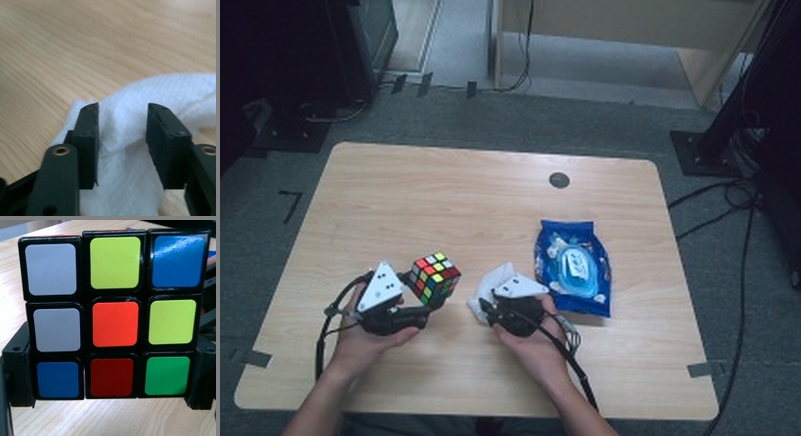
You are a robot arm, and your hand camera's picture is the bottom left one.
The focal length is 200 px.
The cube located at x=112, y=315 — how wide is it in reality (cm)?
1.7 cm
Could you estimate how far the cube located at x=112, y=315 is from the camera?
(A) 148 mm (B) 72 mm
(B)
